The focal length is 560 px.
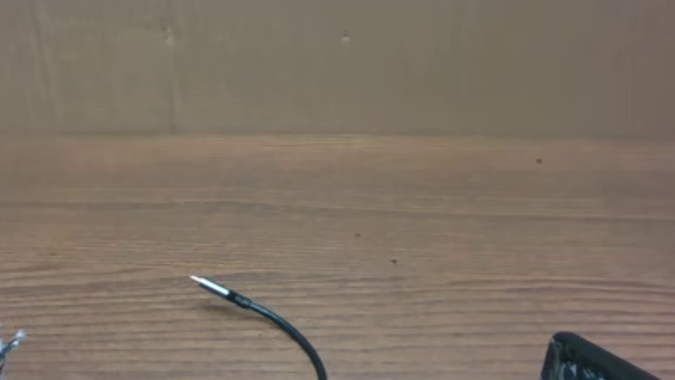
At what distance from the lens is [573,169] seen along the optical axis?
1.868 feet

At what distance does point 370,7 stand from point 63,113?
37.4 cm

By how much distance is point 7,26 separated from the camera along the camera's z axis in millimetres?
569

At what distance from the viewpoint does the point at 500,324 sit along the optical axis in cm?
37.6

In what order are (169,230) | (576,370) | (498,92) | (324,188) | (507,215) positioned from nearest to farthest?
1. (576,370)
2. (169,230)
3. (507,215)
4. (324,188)
5. (498,92)

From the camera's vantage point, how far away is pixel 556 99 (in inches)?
24.48

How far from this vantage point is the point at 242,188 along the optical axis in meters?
0.521

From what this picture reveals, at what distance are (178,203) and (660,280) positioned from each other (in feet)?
1.254

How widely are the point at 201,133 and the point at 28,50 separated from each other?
218mm

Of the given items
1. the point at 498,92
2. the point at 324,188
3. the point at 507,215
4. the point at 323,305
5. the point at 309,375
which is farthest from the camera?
the point at 498,92

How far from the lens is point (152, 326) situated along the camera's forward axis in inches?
14.11

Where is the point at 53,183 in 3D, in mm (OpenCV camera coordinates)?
(-282, -6, 522)

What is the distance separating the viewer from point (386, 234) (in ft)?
1.517

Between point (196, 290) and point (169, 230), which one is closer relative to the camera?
point (196, 290)

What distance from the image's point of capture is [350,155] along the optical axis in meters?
0.586

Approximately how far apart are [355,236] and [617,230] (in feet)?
0.696

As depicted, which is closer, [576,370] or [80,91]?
[576,370]

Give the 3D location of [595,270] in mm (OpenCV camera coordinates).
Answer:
(186, 57, 430)

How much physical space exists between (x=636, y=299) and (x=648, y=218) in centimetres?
11.8

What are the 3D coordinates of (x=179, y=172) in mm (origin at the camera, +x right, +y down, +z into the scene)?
(-160, -17, 546)

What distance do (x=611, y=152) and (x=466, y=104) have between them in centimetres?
15.3

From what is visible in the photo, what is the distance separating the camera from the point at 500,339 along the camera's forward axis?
0.364 meters
